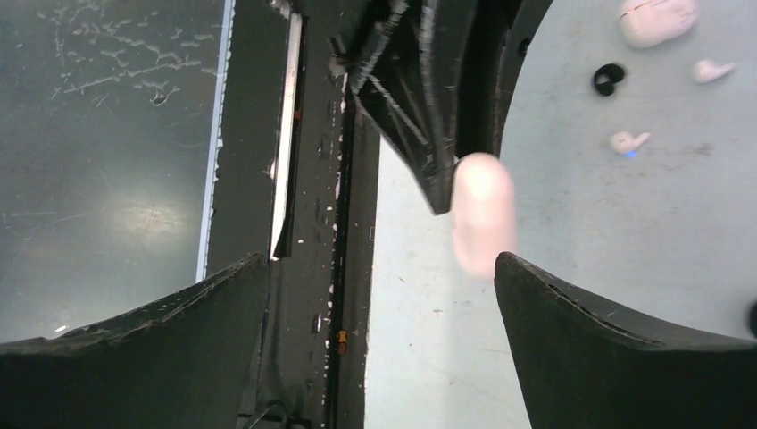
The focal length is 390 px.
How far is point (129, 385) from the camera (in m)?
0.068
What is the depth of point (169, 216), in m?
0.359
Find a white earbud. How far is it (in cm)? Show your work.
Location: (708, 71)
Edges: (693, 71), (730, 71)
Apparent size = 730 - 693 = 37 px
Physical size ≈ 2.8 cm
Distance = focal length · physical size / apparent size = 390 · 2.8 / 37 = 29.5 cm
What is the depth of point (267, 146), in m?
0.353
